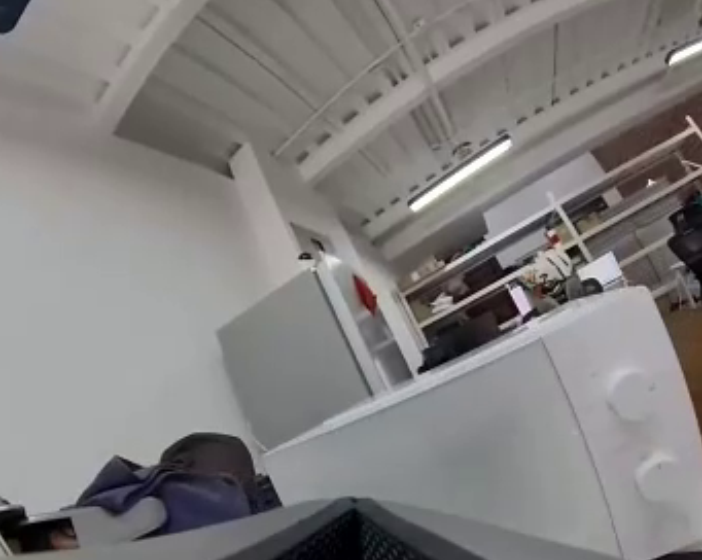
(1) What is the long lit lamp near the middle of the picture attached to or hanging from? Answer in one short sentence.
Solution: The long lamp is up at the ceiling.
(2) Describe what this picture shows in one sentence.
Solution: A tilted view of a workshop-like room shows a white appliance-like unit with two round knobs, a grey cabinet, dark crumpled fabric, cluttered shelves and a beamed ceiling with long lights.
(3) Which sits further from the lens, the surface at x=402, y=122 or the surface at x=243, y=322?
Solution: surface at x=402, y=122
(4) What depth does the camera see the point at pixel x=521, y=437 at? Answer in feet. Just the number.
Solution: 0.7
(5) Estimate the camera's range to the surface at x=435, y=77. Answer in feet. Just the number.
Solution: 7.0
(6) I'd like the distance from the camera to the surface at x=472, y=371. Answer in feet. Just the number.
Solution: 0.8
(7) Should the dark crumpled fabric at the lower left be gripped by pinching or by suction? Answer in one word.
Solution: Pinching
